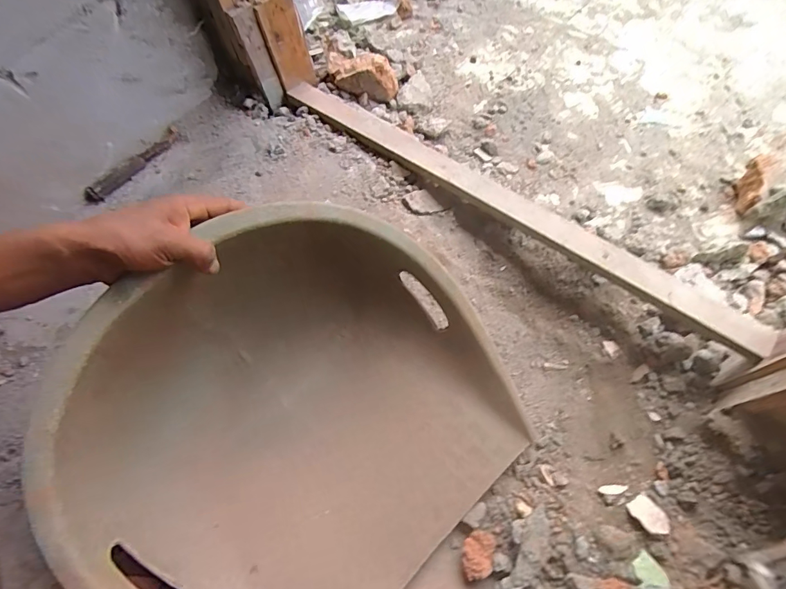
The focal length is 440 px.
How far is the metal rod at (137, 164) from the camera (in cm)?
68.7
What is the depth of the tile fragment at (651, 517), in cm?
45.4
